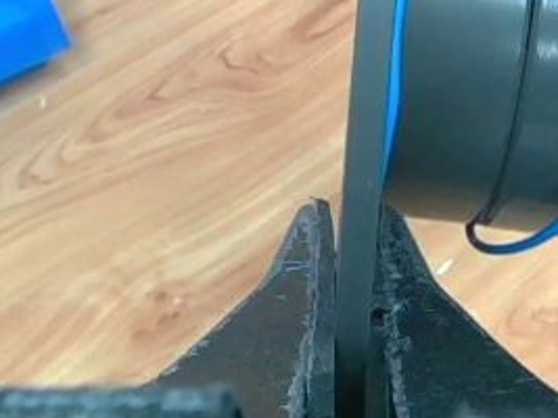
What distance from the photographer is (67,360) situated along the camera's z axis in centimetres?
40.1

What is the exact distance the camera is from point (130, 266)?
41.9cm

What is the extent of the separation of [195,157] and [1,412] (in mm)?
409

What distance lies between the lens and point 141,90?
46.7 cm

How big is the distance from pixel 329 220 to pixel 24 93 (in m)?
0.372

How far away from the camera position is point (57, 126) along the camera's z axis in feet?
1.512

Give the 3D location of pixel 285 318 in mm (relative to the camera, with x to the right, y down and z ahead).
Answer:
(1, 11, 97)

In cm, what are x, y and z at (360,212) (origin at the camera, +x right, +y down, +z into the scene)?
(0.9, 0.0, 9.8)

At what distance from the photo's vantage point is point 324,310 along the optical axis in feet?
0.328

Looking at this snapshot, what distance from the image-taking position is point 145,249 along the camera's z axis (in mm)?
422

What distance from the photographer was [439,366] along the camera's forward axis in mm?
84

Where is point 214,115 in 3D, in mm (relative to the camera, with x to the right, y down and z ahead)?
(-32, -47, 454)

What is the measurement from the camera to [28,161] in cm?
45.2

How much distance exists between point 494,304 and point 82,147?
211 mm

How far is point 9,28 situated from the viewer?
42.3cm
